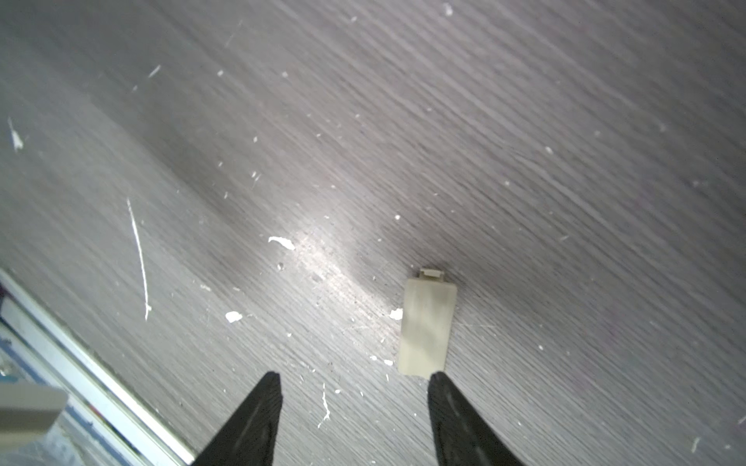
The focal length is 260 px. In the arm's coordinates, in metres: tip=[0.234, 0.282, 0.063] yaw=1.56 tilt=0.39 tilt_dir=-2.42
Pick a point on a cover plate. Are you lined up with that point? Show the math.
Cover plate: pixel (426, 324)
Where the gripper would land: (377, 316)
Offset right in the image ~ 0.025 m
Offset up in the image ~ 0.001 m
Image right, in the arm's axes = (cos(yaw), sin(yaw)) = (cos(1.56), sin(1.56)) = (0.011, 1.000)
Image up, in the arm's axes = (-sin(yaw), cos(yaw)) = (-1.000, 0.011)
Move = offset right * image right + offset up * image up = 0.025 * (0.011, 1.000) + 0.001 * (-1.000, 0.011) = (-0.001, 0.025) m
Target = tip + move = (0.234, 0.282) + (-0.001, 0.025) = (0.233, 0.307) m
Distance to move = sqrt((-0.001)**2 + 0.025**2) = 0.025 m
Lined up (within 0.02 m)? 0.025 >= 0.02, so no
